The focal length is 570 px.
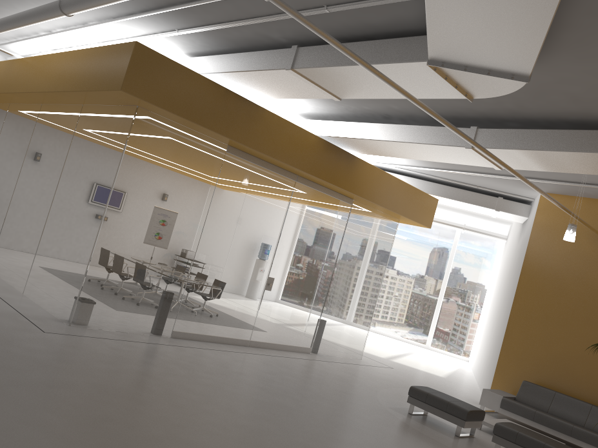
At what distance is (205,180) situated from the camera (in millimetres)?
9273

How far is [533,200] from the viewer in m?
12.7

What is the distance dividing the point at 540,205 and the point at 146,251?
26.1 ft

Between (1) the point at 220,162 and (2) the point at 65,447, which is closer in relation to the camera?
(2) the point at 65,447

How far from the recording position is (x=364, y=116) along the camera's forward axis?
10.0 m

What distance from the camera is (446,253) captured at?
65.5 ft

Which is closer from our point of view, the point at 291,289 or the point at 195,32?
the point at 195,32

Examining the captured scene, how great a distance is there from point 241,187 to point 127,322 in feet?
9.47

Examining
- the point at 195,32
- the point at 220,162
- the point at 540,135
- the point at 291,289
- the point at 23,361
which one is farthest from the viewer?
the point at 291,289

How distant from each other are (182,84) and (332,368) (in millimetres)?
5821

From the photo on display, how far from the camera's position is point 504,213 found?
13.2m

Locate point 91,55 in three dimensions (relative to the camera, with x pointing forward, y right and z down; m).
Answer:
(8.50, -3.09, -2.51)

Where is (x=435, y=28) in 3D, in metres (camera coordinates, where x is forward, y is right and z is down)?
(5.06, 1.21, -1.74)

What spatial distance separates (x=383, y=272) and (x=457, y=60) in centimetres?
786

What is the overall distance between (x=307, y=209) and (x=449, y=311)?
1059cm

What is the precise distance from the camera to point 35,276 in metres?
9.24

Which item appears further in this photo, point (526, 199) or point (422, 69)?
point (526, 199)

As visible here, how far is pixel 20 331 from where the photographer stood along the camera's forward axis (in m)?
7.09

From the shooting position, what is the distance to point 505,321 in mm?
12119

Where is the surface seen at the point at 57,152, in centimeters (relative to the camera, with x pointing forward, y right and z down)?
(985, -416, -123)

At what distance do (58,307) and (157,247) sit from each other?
1648 millimetres

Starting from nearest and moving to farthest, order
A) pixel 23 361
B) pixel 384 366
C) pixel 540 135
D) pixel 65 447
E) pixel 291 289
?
pixel 65 447 → pixel 23 361 → pixel 540 135 → pixel 291 289 → pixel 384 366

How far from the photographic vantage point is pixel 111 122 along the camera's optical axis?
868cm
